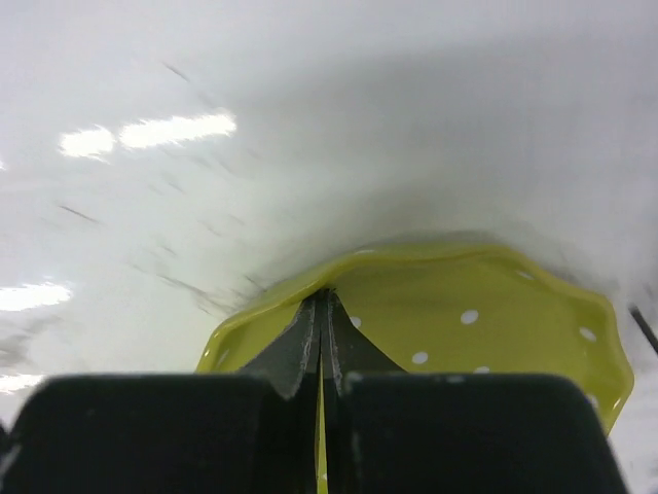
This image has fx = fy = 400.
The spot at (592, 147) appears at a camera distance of 5.5 inches.
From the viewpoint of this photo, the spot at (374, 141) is 5.2 inches away.
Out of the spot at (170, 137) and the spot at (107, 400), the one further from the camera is the spot at (170, 137).
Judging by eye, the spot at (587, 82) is 5.0 inches from the camera.
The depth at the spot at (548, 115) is 5.2 inches.
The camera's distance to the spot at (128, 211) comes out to 5.4 inches.
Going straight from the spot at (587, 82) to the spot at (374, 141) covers 2.8 inches.
